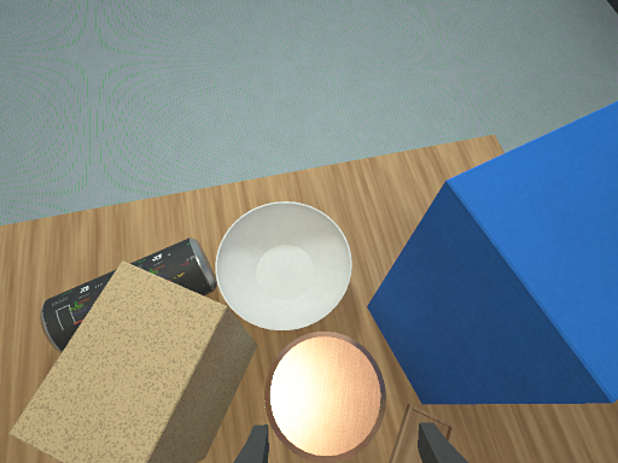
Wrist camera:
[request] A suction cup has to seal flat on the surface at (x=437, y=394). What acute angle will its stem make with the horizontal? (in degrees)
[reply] 0°.
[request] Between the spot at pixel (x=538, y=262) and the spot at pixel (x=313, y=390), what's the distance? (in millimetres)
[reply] 148 millimeters.
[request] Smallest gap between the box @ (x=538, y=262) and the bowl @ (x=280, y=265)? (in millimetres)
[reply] 23 millimeters.
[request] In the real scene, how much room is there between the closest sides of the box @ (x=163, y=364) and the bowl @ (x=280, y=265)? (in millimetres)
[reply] 11 millimeters.
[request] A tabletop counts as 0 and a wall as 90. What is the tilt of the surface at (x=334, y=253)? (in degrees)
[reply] 41°.
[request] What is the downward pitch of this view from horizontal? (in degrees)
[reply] 66°.
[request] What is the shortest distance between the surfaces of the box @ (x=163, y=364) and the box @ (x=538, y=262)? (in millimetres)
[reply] 106 millimeters.
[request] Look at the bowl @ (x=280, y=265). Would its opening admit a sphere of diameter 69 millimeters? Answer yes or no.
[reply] Yes.
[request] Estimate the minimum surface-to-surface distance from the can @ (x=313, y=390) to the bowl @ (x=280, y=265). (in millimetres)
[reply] 18 millimeters.
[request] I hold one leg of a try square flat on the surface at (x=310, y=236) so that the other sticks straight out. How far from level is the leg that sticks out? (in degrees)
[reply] 56°.
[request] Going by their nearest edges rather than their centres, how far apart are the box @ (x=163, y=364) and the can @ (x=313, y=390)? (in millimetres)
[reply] 30 millimeters.
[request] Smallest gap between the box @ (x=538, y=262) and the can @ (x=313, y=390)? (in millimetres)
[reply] 38 millimeters.
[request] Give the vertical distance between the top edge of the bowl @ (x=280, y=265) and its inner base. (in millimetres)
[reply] 29 millimeters.
